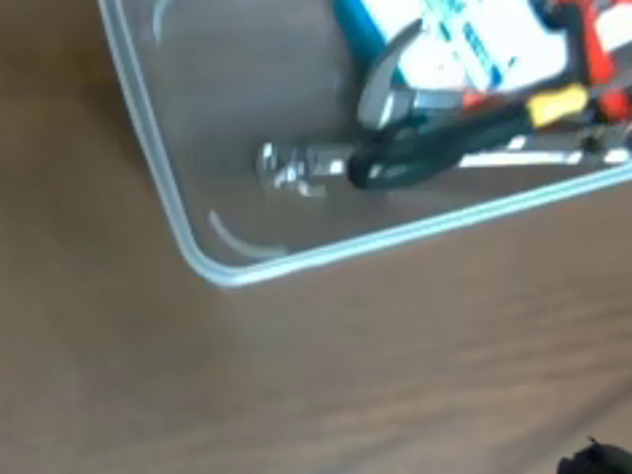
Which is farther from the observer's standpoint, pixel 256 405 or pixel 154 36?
pixel 154 36

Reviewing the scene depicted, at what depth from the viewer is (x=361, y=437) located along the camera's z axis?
1.293 ft

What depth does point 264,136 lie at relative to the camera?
41.4 centimetres

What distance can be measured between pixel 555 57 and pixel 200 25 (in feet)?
0.53

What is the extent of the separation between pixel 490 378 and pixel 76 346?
181 mm

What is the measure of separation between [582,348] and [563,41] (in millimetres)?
135

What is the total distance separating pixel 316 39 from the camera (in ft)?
1.40

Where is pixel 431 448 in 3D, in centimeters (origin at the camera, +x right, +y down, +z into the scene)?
(4.6, 9.0, 39.8)

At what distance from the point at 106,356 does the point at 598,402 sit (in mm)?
213

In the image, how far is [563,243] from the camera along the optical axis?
425mm

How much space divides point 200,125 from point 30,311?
0.12m

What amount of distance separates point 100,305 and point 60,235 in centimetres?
3.8

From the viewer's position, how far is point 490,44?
410 millimetres

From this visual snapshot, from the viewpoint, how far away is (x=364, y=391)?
39.8 centimetres

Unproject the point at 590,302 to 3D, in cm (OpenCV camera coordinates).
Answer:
(11.6, 2.8, 42.1)

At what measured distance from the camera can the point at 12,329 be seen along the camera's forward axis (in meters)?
0.38

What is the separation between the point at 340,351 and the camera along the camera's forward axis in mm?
400

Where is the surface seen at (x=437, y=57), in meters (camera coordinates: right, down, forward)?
(0.051, -0.080, 0.405)

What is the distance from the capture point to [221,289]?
398 millimetres
